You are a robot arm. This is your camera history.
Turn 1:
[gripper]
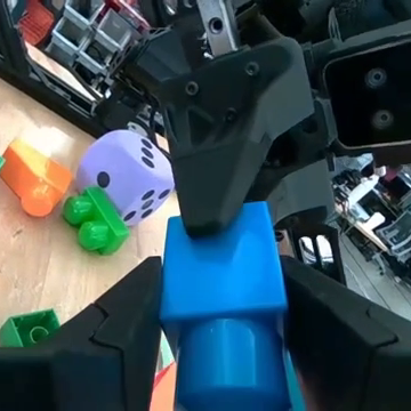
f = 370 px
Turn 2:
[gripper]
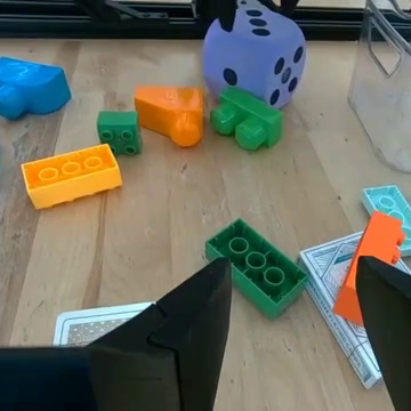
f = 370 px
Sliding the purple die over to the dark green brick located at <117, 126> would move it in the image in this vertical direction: down.
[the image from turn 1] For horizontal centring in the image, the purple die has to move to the right.
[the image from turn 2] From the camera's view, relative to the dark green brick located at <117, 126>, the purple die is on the right.
